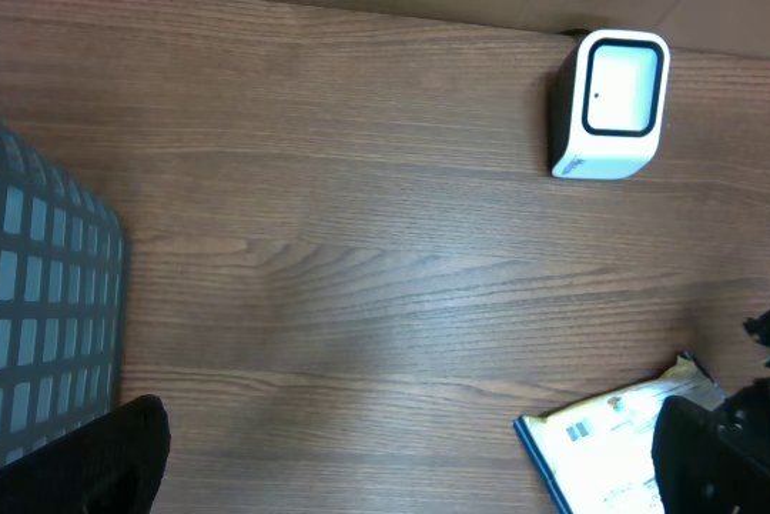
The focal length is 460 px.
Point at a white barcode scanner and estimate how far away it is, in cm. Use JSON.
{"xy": [608, 90], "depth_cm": 41.8}
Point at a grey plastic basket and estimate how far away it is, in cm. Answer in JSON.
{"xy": [34, 234], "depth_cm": 26.8}
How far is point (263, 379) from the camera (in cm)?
43.2
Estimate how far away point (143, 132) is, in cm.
45.0
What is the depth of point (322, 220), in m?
0.457
